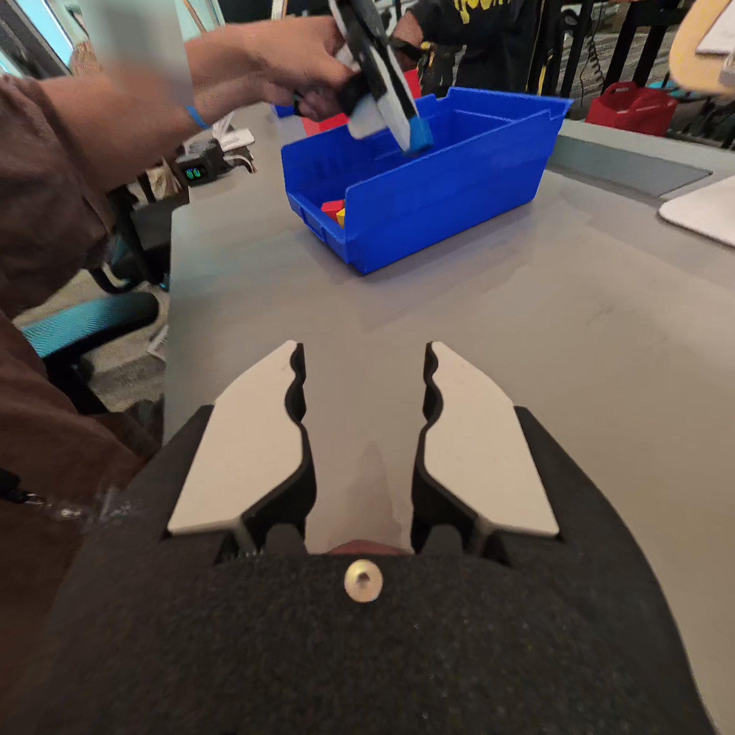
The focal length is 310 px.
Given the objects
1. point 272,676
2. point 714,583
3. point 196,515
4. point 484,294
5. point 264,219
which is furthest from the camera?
point 264,219

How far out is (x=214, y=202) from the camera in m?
0.616

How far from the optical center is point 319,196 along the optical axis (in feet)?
1.530

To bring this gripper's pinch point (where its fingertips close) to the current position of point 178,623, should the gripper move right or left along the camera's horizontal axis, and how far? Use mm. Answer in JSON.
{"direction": "left", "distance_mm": 26}

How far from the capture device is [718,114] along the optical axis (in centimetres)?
188.4

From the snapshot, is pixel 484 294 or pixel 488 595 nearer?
pixel 488 595

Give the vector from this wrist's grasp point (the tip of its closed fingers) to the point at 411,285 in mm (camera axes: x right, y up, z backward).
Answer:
(50, 82, -202)

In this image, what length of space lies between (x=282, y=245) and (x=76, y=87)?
246 mm

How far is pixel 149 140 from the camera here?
0.357 m

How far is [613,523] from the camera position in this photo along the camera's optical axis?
0.062 m

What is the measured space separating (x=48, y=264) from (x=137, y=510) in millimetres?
419

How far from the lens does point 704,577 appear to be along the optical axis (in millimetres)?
156

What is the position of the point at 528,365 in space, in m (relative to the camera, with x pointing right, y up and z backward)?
(0.132, 0.002, -0.253)

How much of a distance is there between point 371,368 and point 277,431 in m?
0.198

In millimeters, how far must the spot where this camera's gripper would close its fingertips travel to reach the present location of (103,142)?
426

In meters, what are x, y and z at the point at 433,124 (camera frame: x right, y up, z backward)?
(0.102, 0.377, -0.478)

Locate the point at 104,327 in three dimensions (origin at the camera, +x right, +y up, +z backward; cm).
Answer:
(-31.3, 4.8, -36.7)

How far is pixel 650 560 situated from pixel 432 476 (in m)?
0.182

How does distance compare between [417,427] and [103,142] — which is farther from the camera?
[103,142]

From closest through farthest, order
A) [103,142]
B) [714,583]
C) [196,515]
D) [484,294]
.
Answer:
[196,515], [714,583], [484,294], [103,142]

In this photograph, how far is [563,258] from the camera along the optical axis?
13.02 inches

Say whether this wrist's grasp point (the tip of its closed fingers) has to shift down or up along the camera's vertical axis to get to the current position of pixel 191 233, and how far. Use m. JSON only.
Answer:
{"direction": "up", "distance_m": 0.222}

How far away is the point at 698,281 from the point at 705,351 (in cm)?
9.0

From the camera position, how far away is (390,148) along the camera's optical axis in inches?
18.55

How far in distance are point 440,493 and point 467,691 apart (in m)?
0.032

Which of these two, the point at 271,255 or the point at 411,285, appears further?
the point at 271,255

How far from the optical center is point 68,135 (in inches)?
12.87
